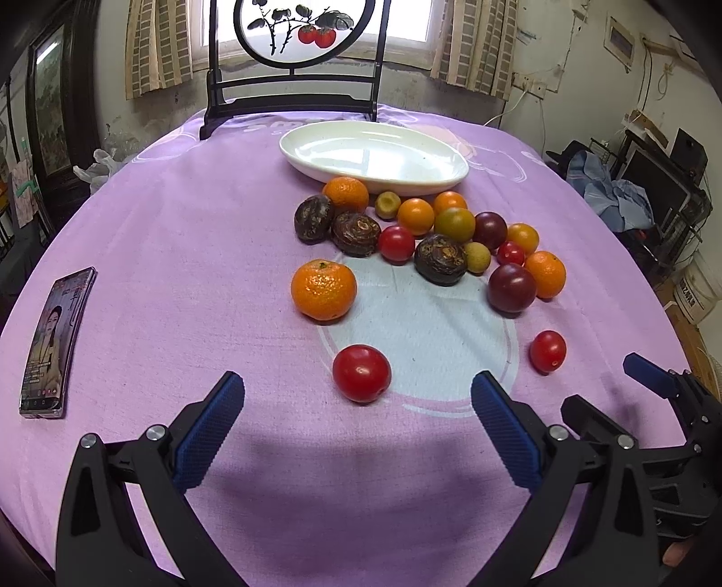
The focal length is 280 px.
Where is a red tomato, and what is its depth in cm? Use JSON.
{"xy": [361, 373], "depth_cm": 13.7}
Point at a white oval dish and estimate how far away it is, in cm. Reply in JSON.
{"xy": [375, 156], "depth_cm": 36.5}
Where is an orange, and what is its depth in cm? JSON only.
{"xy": [324, 290], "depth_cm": 16.7}
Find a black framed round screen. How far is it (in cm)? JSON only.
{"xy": [293, 62], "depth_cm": 38.7}
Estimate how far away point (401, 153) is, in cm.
38.3
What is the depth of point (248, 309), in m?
0.185
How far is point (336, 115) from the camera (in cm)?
49.9
